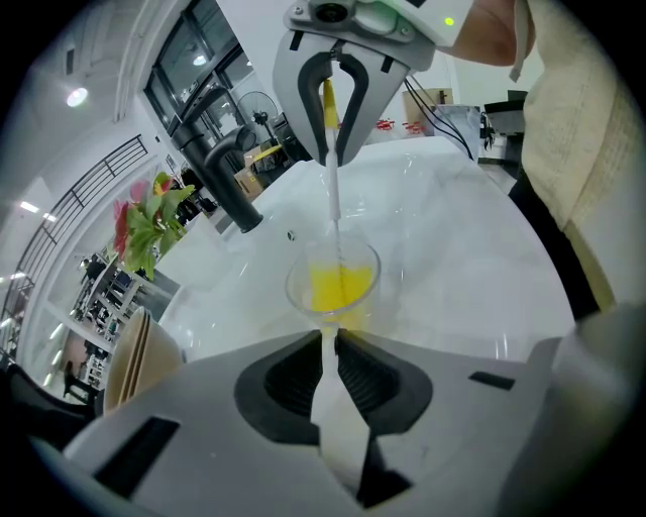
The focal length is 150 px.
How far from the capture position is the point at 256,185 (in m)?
2.092

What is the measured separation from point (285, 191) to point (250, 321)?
0.262 metres

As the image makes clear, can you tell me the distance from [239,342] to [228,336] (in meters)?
0.016

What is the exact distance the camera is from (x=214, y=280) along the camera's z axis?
0.531 feet

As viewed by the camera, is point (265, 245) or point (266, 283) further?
point (265, 245)

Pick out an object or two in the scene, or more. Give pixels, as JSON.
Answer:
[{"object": "cup", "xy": [333, 278]}]

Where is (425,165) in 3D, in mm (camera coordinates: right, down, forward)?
(156, -145, 194)

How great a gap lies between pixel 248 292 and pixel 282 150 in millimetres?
2103

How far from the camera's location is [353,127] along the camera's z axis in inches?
3.96

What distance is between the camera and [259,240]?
0.200 m

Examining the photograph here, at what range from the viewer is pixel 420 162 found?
0.205 m

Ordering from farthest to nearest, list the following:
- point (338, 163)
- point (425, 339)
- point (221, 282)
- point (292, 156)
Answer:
point (292, 156) > point (221, 282) > point (338, 163) > point (425, 339)

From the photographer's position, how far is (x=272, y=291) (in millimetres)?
133

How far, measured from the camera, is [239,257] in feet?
0.610

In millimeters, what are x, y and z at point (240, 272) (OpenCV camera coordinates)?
(-101, 18, 167)

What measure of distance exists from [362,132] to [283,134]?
6.234ft

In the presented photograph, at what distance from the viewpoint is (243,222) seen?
0.218 m

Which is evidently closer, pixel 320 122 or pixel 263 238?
pixel 320 122
